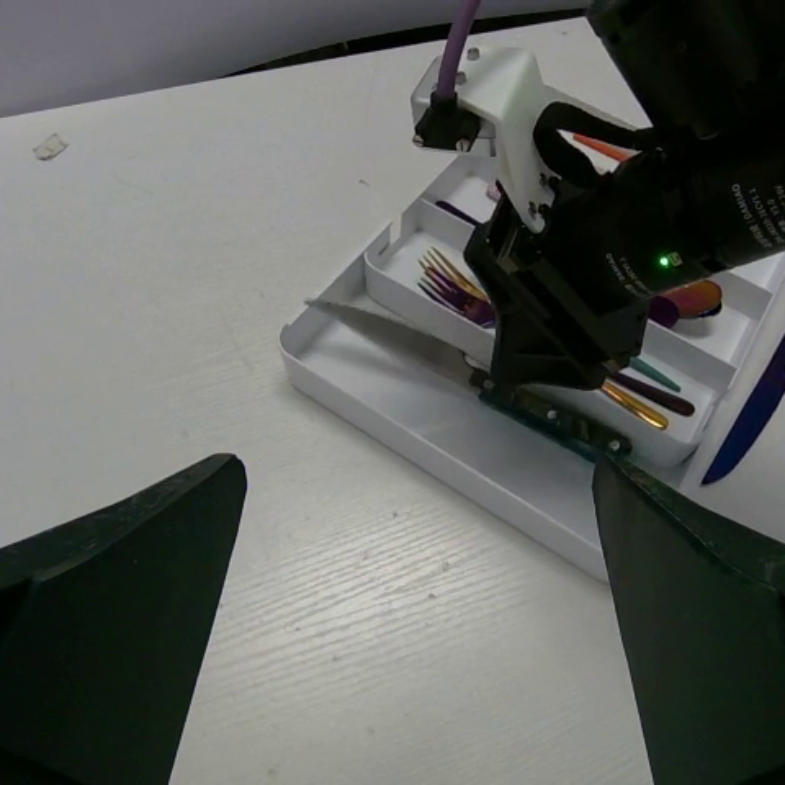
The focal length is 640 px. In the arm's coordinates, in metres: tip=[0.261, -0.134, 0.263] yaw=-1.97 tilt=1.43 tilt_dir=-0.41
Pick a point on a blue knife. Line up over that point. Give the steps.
Blue knife: pixel (772, 385)
Going straight down, the gripper lands at: (390, 658)
Offset right in the picture ~ 0.271 m
Offset up in the picture ~ 0.192 m
Picture right, in the arm's axes = (cos(yaw), sin(yaw)) = (cos(-1.97), sin(-1.97)) = (-0.389, -0.921)
Picture up, in the arm's axes = (-sin(yaw), cos(yaw)) = (0.921, -0.389)
Move = offset right * picture right + offset up * picture up = 0.271 * (-0.389, -0.921) + 0.192 * (0.921, -0.389) = (0.071, -0.324) m
Goal = tip + move = (0.261, -0.134) + (0.071, -0.324) = (0.332, -0.458) m
Distance to move = sqrt(0.071**2 + (-0.324)**2) = 0.332 m
Lined up already (within 0.02 m)? 0.332 >= 0.02, so no
